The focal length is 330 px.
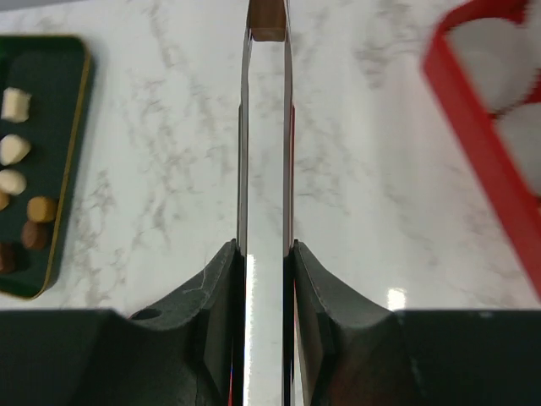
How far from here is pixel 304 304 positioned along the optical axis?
0.302 ft

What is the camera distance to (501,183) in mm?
245

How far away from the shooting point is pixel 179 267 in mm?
351

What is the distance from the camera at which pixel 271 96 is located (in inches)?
13.45

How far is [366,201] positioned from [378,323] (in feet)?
0.919

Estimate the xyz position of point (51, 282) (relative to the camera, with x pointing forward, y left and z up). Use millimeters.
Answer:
(380, 252, -92)

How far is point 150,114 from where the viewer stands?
37.7cm

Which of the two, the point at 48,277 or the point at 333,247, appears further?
the point at 48,277

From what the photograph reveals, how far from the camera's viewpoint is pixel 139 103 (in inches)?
15.06

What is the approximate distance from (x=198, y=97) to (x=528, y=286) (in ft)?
1.176

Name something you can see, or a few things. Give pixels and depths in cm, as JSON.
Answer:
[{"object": "box", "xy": [478, 152], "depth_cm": 26.1}, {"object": "tray", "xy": [55, 118], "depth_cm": 41.0}]

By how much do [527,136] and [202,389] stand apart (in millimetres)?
300

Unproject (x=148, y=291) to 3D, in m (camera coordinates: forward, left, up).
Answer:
(0.358, 0.131, -0.095)

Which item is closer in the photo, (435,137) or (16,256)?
(435,137)

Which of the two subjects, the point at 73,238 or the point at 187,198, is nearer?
the point at 187,198

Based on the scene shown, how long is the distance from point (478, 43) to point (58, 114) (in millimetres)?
460

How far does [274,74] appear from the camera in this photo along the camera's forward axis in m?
0.343

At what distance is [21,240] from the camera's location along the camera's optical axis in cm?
40.7
